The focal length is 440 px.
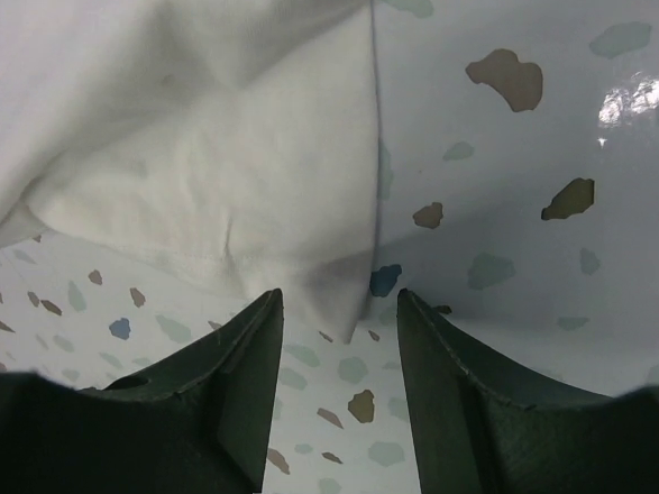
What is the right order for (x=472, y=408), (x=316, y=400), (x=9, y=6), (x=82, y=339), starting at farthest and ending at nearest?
(x=82, y=339), (x=316, y=400), (x=9, y=6), (x=472, y=408)

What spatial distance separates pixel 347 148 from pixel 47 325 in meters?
0.217

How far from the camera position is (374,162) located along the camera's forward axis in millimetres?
130

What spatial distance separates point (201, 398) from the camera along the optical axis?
0.220 feet

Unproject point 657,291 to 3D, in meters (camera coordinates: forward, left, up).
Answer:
(0.116, -0.089, -0.012)

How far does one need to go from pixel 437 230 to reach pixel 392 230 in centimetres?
1.4

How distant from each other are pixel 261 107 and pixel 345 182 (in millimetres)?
35

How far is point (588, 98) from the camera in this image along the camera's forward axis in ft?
0.334

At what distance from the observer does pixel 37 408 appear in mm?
37

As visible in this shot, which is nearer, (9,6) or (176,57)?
(176,57)

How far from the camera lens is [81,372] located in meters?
0.264

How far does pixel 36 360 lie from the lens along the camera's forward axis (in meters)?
0.278

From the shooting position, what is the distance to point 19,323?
26.4cm

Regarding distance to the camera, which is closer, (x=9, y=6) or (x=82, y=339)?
(x=9, y=6)

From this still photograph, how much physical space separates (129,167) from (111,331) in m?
0.103

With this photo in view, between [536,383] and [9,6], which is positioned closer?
[536,383]

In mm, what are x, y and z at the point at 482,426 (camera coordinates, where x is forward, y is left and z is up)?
(61, -21, -25)

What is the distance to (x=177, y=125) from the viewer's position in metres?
0.151

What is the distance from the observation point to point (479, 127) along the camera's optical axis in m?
0.114

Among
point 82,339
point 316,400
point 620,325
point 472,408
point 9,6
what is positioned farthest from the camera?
point 82,339

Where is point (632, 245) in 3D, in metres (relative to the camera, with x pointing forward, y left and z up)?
(0.113, -0.080, 0.000)

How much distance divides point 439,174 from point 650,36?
56 millimetres

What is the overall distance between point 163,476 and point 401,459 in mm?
154
